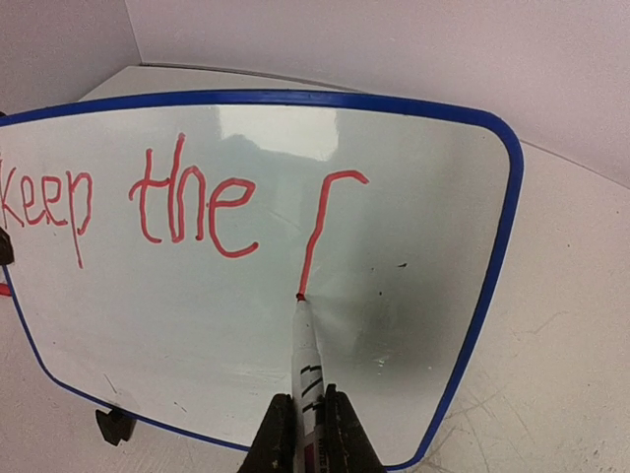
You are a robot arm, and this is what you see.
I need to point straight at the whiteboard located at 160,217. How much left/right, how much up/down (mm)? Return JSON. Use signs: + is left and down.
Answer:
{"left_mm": 66, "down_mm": -34}
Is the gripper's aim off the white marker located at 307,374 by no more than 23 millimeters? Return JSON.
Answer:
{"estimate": true}
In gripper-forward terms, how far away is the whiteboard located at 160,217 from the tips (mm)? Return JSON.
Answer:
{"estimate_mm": 67}
